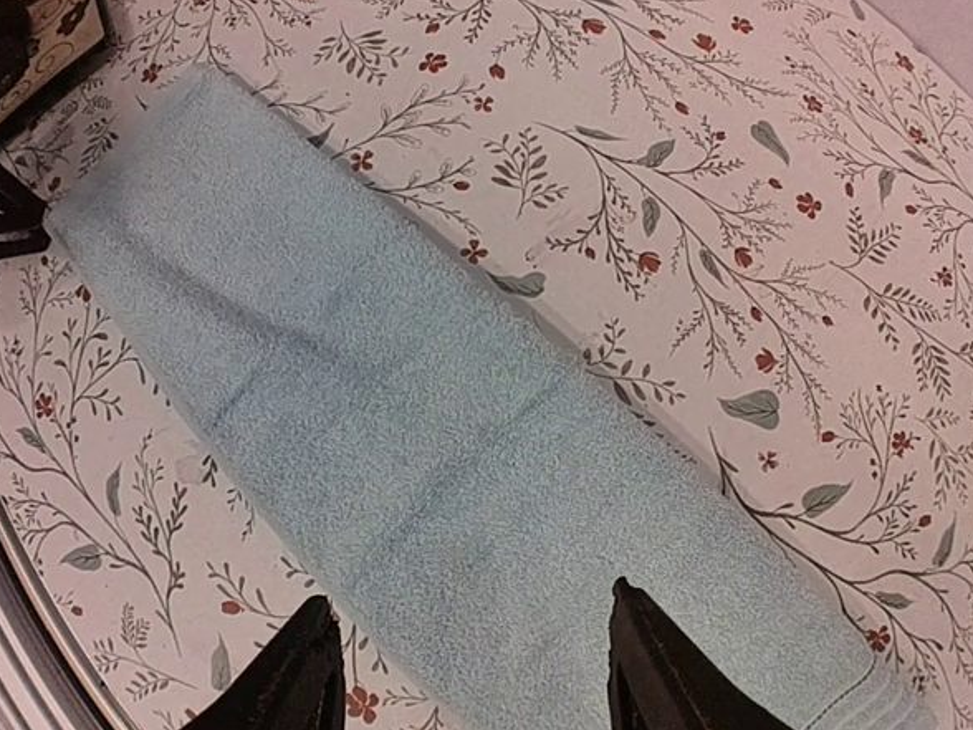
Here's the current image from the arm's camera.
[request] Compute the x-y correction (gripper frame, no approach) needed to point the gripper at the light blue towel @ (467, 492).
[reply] 0.1cm left, 8.2cm down.
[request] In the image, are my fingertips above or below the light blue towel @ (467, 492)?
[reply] Below.
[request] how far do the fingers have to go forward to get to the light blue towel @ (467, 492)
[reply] 13.0cm forward.
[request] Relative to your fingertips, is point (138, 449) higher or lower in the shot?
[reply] Higher.
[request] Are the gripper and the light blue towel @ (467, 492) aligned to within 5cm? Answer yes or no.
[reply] no
